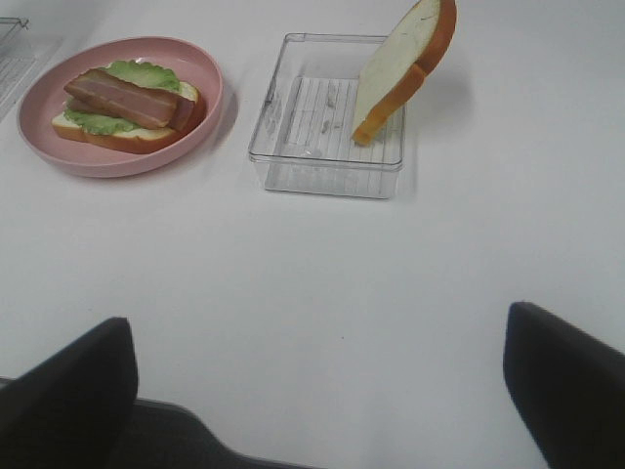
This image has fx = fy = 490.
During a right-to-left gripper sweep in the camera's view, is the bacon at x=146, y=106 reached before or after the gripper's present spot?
After
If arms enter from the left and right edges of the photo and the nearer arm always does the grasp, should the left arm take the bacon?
Yes
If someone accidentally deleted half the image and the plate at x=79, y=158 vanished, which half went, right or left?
Left
